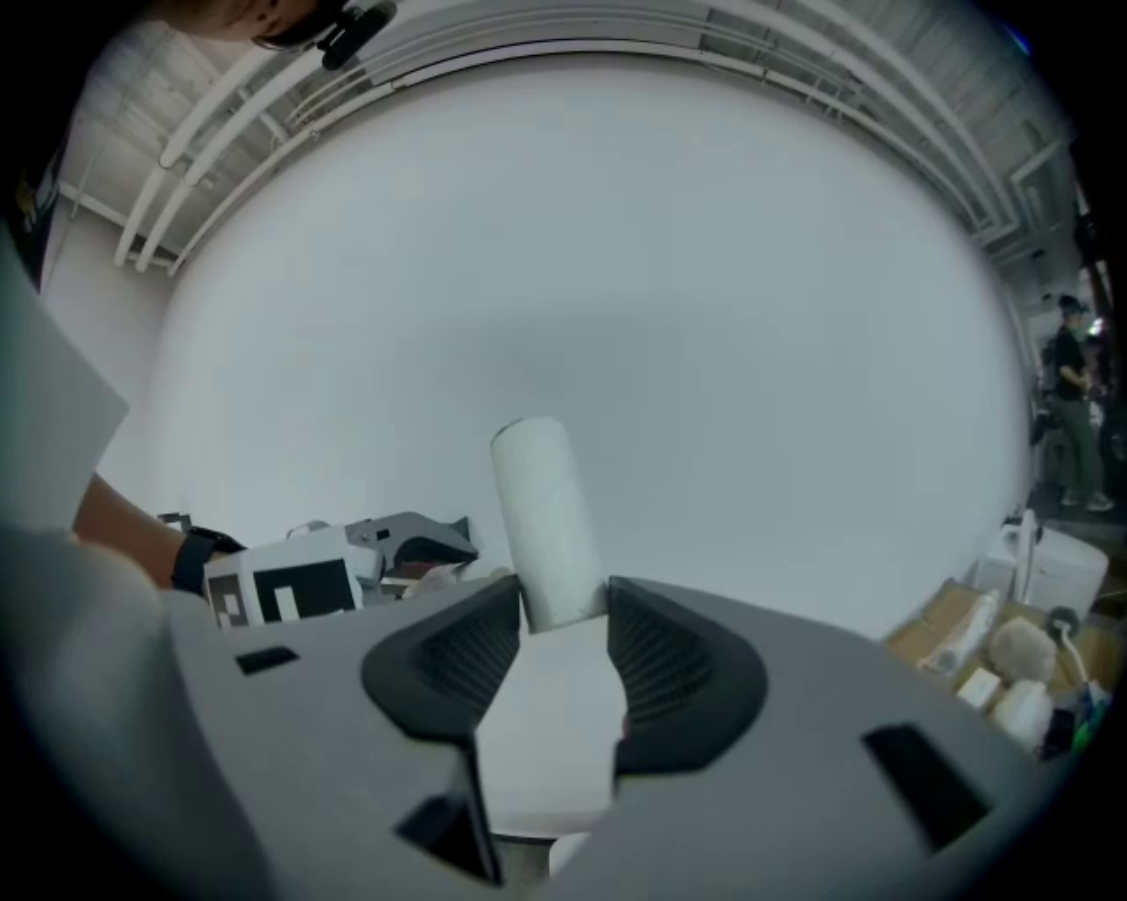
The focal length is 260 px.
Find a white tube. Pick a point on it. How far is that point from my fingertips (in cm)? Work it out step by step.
Where the fingertips would meet: at (546, 570), depth ≈ 10.7 cm
White tube: at (548, 511), depth ≈ 11.3 cm
Ahead = object depth - fingertip depth = 11.3 - 10.7 = 0.6 cm
Right of the fingertips ≈ 0.1 cm
Down from the fingertips ≈ -2.5 cm
Straight-line distance = sqrt(ahead^2 + right^2 + down^2) = sqrt(0.6^2 + 0.1^2 + (-2.5)^2) = 2.6 cm
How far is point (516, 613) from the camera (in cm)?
10.5
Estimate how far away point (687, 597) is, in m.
0.08
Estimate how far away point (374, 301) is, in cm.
36.2
